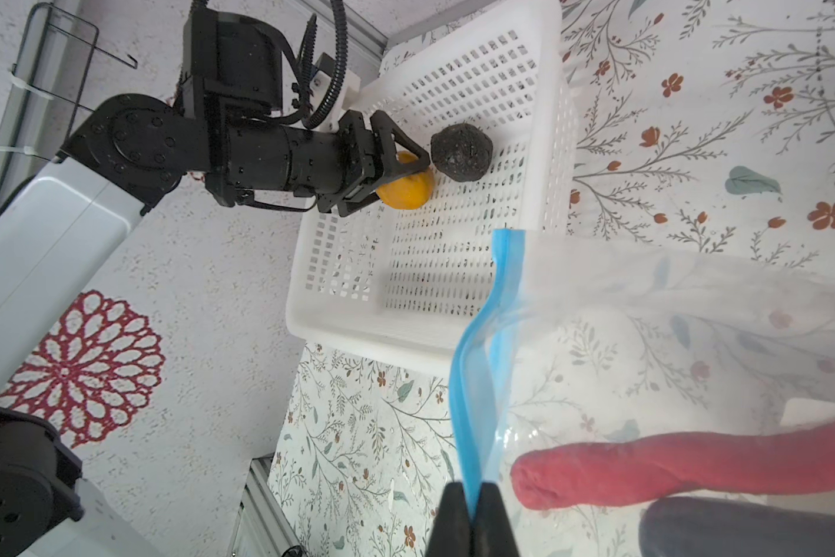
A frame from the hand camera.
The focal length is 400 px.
Prompt: Within the frame, could more equal-width items be lined up side by side to the right of the white basket at pixel [549, 120] than to its left?
Response: no

Prompt: Pushing the white basket at pixel [549, 120] from its left side in the image, would it travel toward the middle or the edge of the photo?
Response: the edge

